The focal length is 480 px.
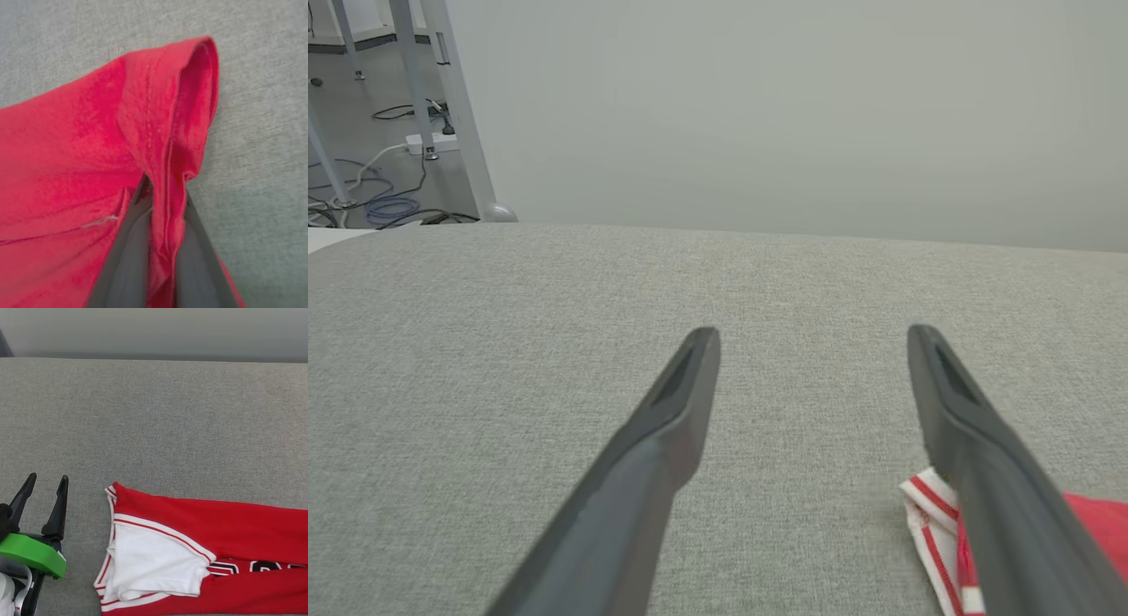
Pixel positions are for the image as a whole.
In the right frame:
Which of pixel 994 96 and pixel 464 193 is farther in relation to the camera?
pixel 464 193

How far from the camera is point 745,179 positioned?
639mm

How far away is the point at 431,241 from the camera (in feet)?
1.363

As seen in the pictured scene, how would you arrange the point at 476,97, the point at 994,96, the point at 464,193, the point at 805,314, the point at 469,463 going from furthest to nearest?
the point at 464,193, the point at 476,97, the point at 994,96, the point at 805,314, the point at 469,463

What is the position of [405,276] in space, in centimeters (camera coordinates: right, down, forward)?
(-21.6, -2.2, 36.2)

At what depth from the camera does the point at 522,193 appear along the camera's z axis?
0.701 metres

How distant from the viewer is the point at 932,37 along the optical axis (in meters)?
0.501

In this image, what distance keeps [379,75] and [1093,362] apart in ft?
9.001

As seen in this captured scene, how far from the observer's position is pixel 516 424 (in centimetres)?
24.5

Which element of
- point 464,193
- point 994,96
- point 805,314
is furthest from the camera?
point 464,193

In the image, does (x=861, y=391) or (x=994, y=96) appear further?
(x=994, y=96)

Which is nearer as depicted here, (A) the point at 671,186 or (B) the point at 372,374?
(B) the point at 372,374

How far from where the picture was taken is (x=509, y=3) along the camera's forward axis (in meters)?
0.555

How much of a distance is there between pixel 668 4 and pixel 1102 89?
0.520 metres

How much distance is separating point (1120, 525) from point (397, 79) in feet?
8.779

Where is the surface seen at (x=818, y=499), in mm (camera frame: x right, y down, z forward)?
(44, 85, 206)

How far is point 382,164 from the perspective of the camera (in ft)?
4.879

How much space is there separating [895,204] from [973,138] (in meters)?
0.126

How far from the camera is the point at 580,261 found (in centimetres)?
37.1

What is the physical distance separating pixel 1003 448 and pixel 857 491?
0.153 m

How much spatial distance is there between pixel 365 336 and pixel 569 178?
1.366 ft

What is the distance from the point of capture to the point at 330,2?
216.9cm

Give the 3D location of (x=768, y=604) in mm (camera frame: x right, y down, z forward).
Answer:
(19, 112, 176)
